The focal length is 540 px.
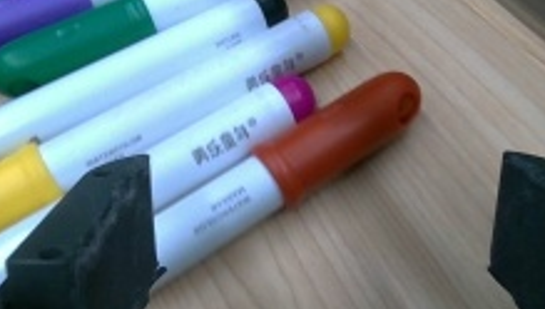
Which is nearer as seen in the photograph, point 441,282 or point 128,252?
point 128,252

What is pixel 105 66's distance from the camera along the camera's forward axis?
0.474 feet

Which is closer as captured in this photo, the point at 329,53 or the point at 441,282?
the point at 441,282

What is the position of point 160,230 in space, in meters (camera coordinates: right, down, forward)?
(-0.025, 0.017, 0.123)

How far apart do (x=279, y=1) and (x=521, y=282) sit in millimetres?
102

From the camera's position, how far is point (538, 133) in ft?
0.487

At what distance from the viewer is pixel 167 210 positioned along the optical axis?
12.6 cm

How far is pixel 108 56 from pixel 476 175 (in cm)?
10.6

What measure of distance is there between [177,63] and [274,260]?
59 mm

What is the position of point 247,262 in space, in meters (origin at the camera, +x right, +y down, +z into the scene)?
(-0.006, 0.027, 0.134)

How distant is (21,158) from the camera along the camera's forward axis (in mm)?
131

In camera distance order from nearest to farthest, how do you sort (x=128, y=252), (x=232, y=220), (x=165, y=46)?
(x=128, y=252) < (x=232, y=220) < (x=165, y=46)

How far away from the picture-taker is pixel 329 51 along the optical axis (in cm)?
15.3

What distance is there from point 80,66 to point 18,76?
16 mm

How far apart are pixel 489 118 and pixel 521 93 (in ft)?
0.045

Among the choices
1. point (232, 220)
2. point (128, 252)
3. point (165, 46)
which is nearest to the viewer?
point (128, 252)

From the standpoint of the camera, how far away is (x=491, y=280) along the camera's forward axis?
13.0 cm

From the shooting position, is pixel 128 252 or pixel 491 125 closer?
pixel 128 252

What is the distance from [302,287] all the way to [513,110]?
0.079 meters

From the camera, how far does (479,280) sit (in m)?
0.130

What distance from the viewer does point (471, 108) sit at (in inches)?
6.01

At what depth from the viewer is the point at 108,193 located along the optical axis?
80mm

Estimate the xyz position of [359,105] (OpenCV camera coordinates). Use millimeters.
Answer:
(22, -12, 136)
